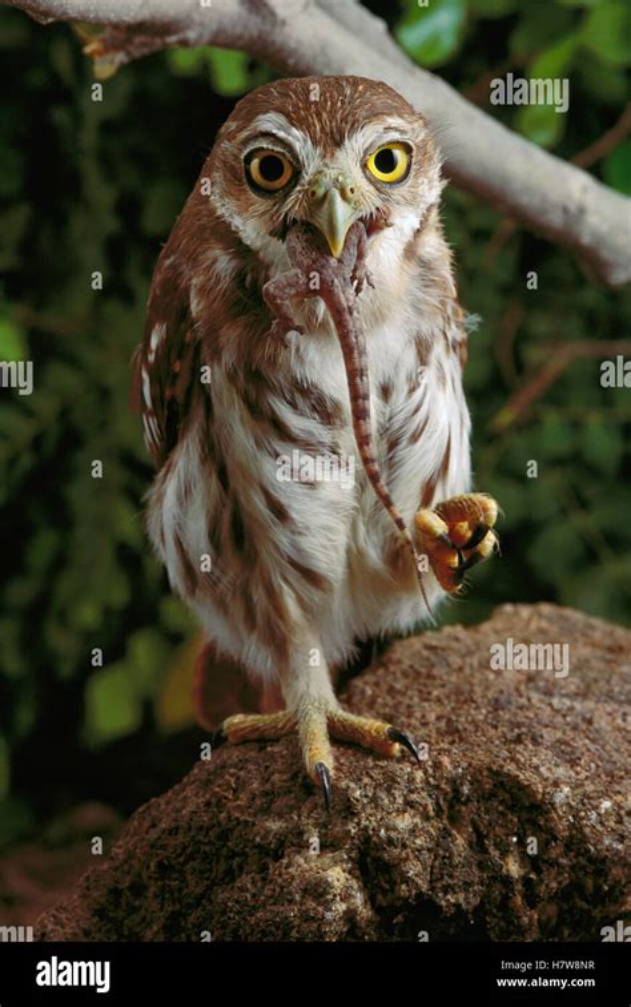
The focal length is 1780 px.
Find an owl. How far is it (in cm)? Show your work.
Location: (305, 401)
Opposite edges: (316, 81), (326, 800)
Span in pixels = sqrt((326 - 316)^2 + (800 - 81)^2) = 719 px
Actual span: about 15.5 cm
Distance from the camera = focal length * actual span / span in pixels = 1780 * 15.5 / 719 = 38.4 cm
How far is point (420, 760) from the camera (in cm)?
37.8
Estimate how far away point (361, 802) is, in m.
0.370
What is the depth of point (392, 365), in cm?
37.8
